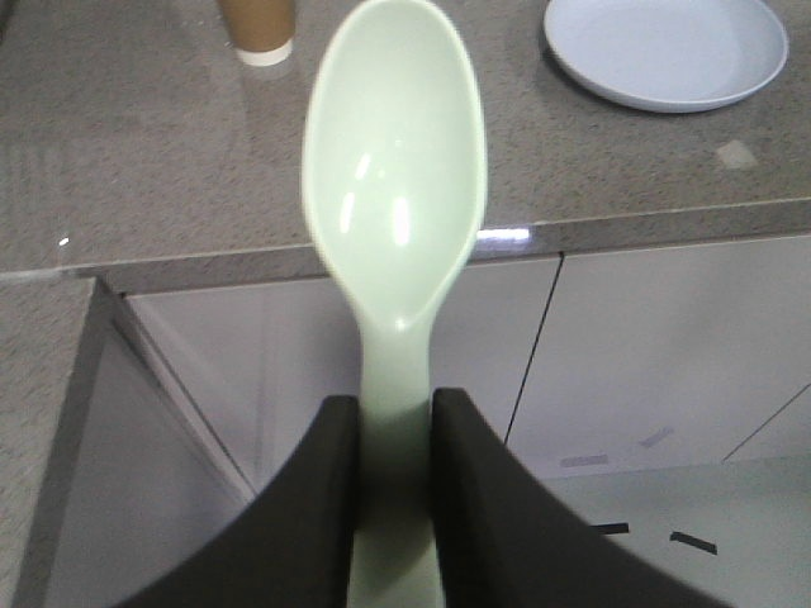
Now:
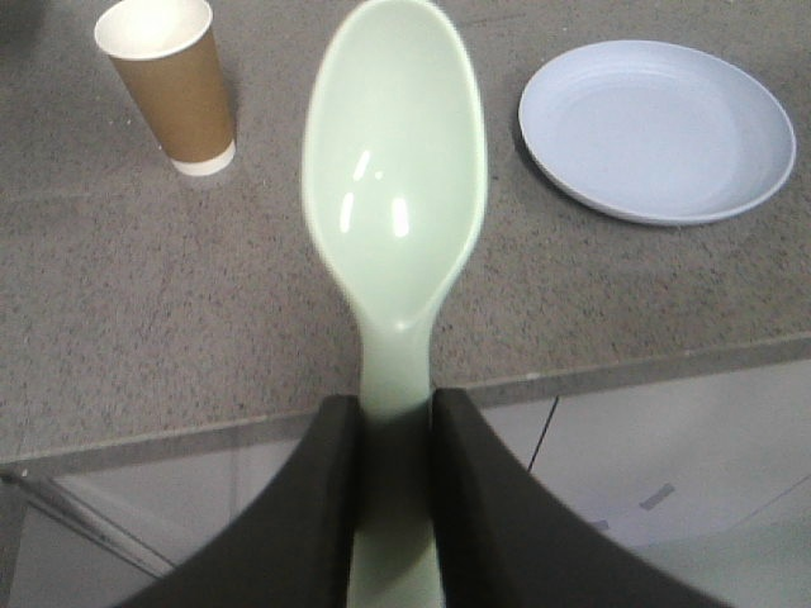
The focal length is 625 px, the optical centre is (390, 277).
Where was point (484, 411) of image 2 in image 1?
[498, 263]
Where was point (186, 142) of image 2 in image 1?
[252, 31]
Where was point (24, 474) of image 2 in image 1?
[111, 285]
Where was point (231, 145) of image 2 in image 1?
[289, 42]
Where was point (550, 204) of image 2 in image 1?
[566, 97]
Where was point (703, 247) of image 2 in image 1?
[699, 133]
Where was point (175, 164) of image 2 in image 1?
[240, 54]
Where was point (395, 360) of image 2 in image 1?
moved
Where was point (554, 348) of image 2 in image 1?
[560, 204]
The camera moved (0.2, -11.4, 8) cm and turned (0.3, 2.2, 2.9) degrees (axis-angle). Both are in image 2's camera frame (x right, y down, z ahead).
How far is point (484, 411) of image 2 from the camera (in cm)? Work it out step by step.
Match in image 1: (498, 263)
Lens distortion: small
Corrected for the turn = (498, 263) rotated by (-0.3, -2.2, -2.9) degrees = (473, 262)
Shift in y = 262 - 411 = -149 px
Pixels from centre = 262 - 277 = -15 px
Depth = (focal length × move down - pixels from centre × move ahead) / shift = (625 × (-11.4) - (-15) × 8) / (-149) = (-7125 - (-120)) / (-149) = -7005 / (-149) = 47.0 cm
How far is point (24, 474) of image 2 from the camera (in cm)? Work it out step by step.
Match in image 1: (111, 285)
Lens distortion: small
Corrected for the turn = (111, 285) rotated by (-0.3, -2.2, -2.9) degrees = (83, 303)
Shift in y = 303 - 474 = -171 px
Pixels from centre = 303 - 277 = 26 px
Depth = (focal length × move down - pixels from centre × move ahead) / shift = (625 × (-11.4) - 26 × 8) / (-171) = (-7125 - 208) / (-171) = -7333 / (-171) = 42.9 cm
